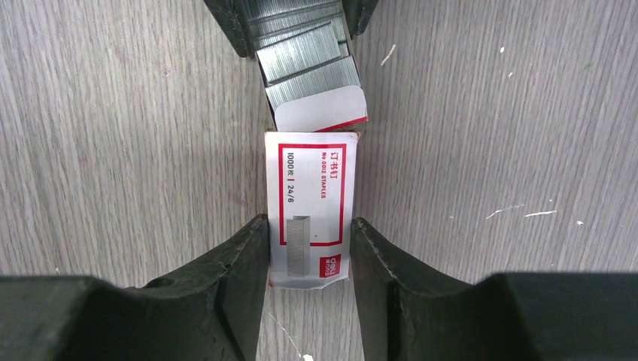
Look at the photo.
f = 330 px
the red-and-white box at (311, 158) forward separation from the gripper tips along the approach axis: 0.6 centimetres.
